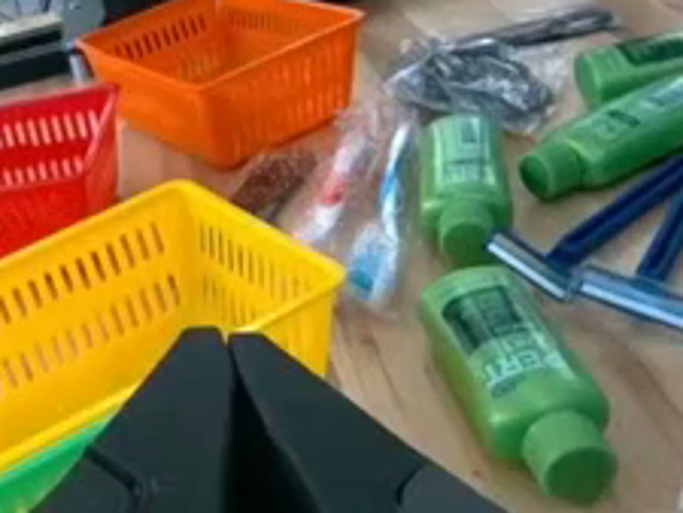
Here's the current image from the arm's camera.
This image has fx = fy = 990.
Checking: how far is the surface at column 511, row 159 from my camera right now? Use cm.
~51.6 centimeters.

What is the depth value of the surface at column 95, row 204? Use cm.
~48.9 centimeters.

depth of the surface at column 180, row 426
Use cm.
~7.9 centimeters.

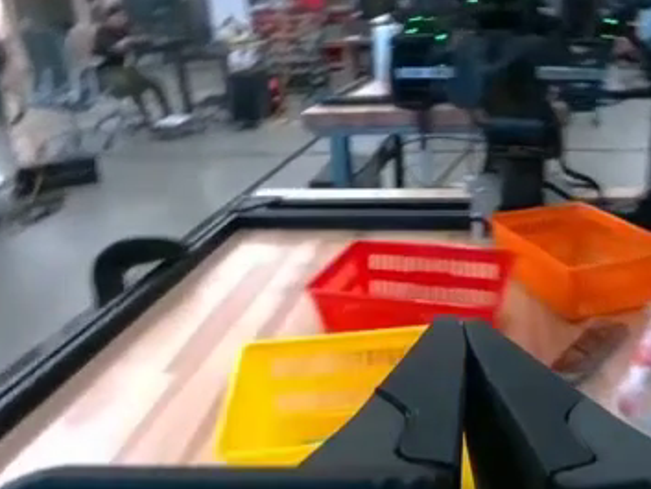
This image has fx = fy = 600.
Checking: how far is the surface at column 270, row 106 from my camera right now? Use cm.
~499.7 centimeters.

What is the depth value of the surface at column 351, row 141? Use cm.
~192.9 centimeters.

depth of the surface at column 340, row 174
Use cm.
~198.1 centimeters.

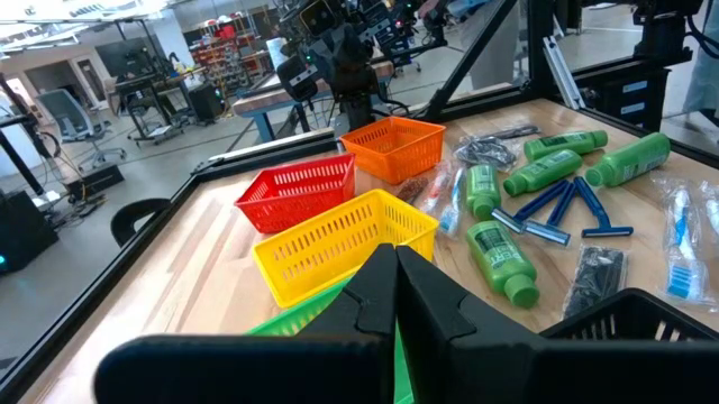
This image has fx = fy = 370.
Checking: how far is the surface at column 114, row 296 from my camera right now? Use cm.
~47.2 centimeters.

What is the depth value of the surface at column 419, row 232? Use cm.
~32.9 centimeters.

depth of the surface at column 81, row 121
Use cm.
~414.6 centimeters.

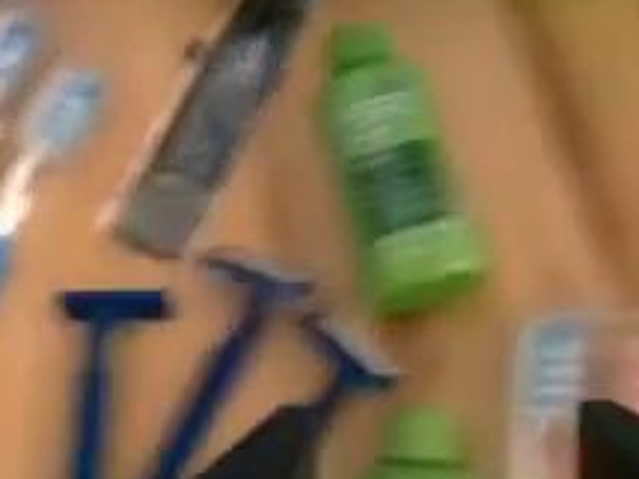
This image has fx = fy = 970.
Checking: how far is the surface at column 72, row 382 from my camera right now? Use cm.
~32.5 centimeters.

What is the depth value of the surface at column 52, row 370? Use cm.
~32.9 centimeters.

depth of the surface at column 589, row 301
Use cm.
~29.3 centimeters.

